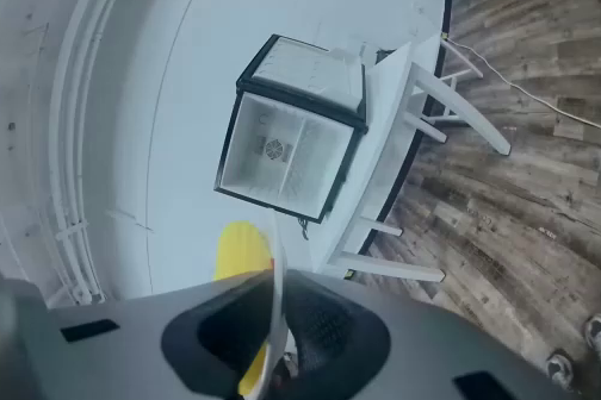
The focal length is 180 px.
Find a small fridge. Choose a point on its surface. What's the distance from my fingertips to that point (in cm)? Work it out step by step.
Where the fingertips would meet: pixel (272, 265), depth ≈ 10.7 cm
Small fridge: pixel (270, 132), depth ≈ 82.9 cm
Forward = object depth − fingertip depth = 82.9 − 10.7 = 72.2 cm
Right of the fingertips ≈ -5.6 cm
Down from the fingertips ≈ -28.3 cm
Total distance = √(forward² + right² + down²) = √(72.2² + (-5.6)² + (-28.3)²) = 77.8 cm
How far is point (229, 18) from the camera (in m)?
1.056
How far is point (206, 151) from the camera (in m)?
1.331
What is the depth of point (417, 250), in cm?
95.5
